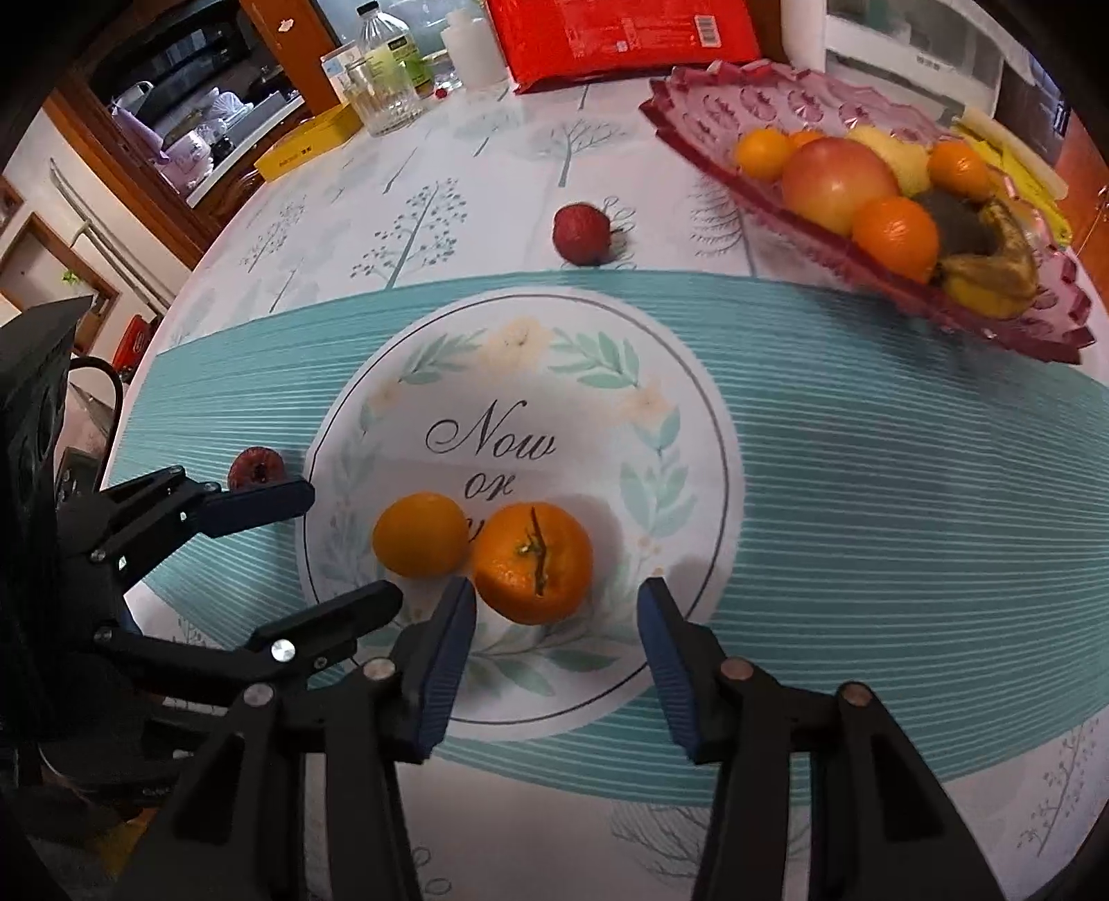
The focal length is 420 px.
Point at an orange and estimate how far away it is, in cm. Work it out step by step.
Location: (533, 555)
Endpoints: (532, 503), (532, 624)
Size in the image = 624 - 503 = 121 px
True size ≈ 3.7 cm
Depth = focal length * true size / size in the image = 420 * 3.7 / 121 = 12.8 cm
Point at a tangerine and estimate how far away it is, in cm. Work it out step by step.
Location: (421, 536)
Endpoints: (419, 493), (419, 577)
Size in the image = 577 - 493 = 84 px
True size ≈ 3.0 cm
Depth = focal length * true size / size in the image = 420 * 3.0 / 84 = 15.0 cm
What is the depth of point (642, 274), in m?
0.19
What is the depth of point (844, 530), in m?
0.13
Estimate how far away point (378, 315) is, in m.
0.22
